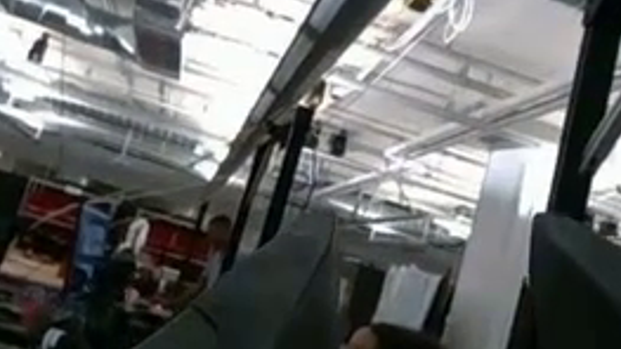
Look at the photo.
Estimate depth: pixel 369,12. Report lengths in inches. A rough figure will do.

99

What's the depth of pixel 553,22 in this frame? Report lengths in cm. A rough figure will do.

394

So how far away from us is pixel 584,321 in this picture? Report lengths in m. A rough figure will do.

0.08

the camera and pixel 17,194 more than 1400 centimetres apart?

No.

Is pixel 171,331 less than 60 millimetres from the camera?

No.

